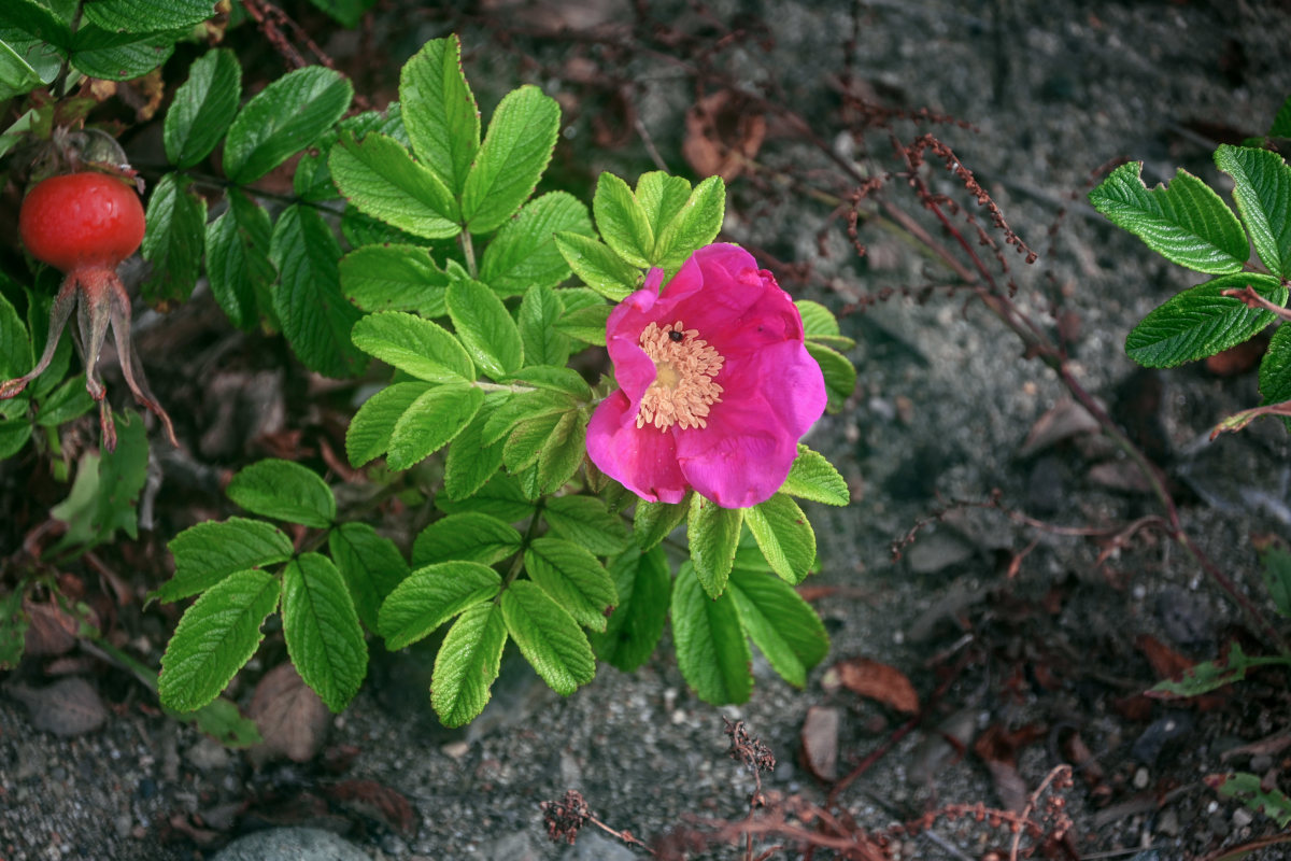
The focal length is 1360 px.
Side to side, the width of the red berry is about 2.7 cm.
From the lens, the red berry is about 38.5 cm away.
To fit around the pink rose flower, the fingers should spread 6.5 cm.
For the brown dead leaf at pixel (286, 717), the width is 3.3 cm.
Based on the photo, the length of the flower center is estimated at 2.8 cm.
